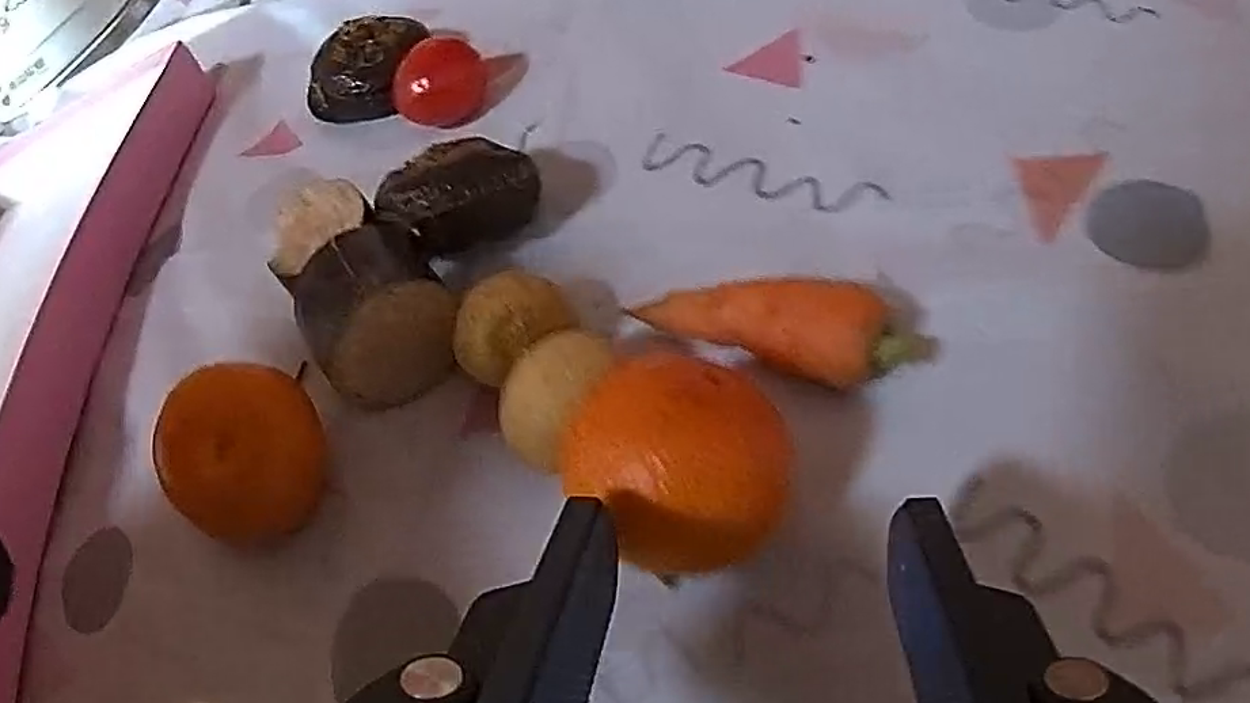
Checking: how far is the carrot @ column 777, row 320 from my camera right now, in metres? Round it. 0.16
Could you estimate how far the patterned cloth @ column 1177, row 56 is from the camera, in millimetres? 209
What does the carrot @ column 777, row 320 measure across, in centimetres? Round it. 2
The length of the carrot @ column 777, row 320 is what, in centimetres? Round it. 6
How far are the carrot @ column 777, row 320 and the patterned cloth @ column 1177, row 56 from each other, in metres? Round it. 0.15
